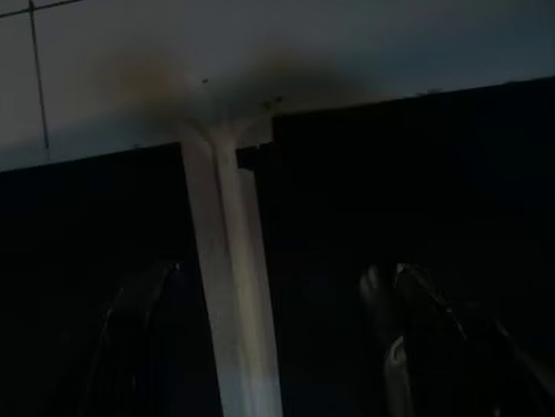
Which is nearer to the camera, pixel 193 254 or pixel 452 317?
pixel 452 317

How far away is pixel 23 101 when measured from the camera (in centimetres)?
71.5

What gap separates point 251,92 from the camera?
68.6cm

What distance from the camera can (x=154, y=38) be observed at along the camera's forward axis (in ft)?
2.297

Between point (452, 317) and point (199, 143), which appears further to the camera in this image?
point (199, 143)

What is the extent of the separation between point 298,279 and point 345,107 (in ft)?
0.630

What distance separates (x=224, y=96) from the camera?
0.689m

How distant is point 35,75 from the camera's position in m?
0.715

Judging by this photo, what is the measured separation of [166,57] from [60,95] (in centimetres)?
13.4

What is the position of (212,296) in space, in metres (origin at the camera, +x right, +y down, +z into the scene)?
(-0.073, 0.097, 0.684)

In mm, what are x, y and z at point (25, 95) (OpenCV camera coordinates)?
(-298, -134, 715)

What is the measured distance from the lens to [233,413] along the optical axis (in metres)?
0.682

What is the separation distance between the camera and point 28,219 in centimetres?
70.7

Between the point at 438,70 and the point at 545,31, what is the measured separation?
11.4cm

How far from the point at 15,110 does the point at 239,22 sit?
28.3 cm

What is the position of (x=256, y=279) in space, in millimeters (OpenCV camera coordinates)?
(-24, 77, 680)

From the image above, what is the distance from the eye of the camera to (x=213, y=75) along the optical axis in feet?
2.269

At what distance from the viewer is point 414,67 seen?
0.671 meters

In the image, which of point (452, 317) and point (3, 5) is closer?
point (452, 317)

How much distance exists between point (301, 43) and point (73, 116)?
274mm

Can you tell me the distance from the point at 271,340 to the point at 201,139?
235mm
